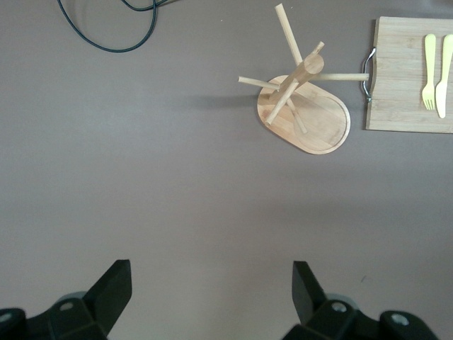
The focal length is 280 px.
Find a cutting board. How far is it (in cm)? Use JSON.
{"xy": [397, 109], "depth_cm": 60.4}
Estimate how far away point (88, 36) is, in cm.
59.8
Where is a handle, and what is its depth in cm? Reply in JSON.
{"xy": [429, 39], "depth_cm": 58.1}
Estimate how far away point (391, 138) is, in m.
0.627
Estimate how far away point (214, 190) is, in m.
0.639
